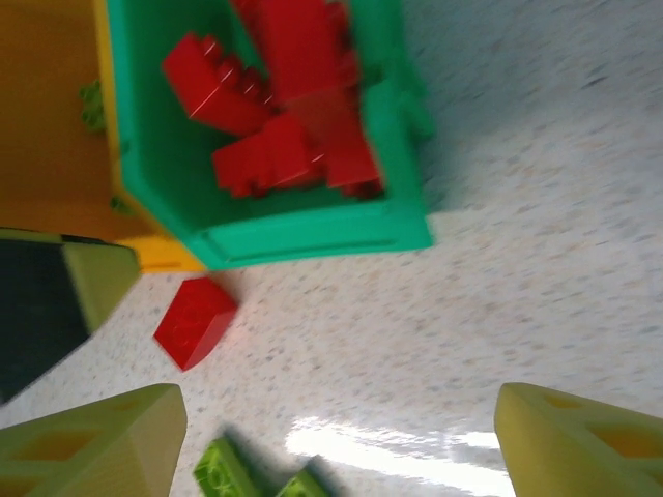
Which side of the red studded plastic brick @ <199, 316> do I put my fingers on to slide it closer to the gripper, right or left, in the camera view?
left

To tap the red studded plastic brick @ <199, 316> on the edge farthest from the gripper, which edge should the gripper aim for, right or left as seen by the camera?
left

